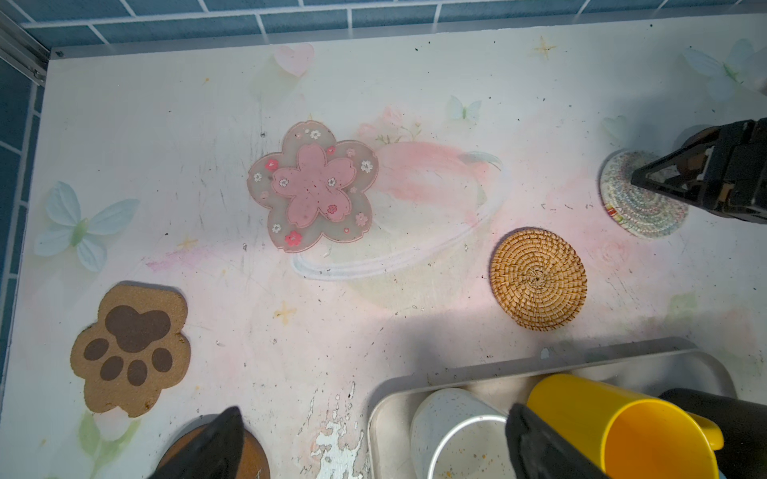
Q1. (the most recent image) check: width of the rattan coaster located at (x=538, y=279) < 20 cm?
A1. Yes.

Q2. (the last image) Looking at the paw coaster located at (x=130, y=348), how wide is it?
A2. 12.3 cm.

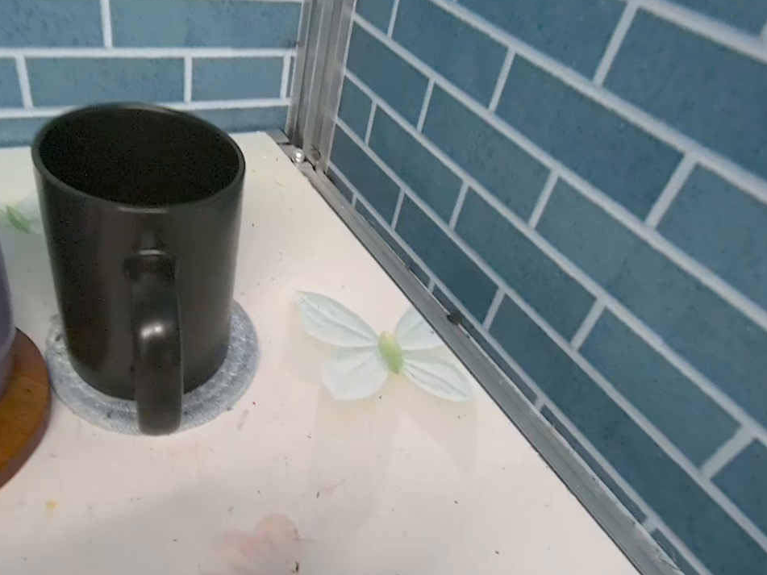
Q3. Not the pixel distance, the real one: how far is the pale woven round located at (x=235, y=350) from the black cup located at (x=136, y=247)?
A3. 10.1 cm.

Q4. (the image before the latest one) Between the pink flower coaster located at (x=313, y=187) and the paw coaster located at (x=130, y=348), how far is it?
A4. 24.8 cm.

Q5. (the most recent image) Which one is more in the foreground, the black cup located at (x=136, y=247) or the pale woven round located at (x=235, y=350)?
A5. The black cup.

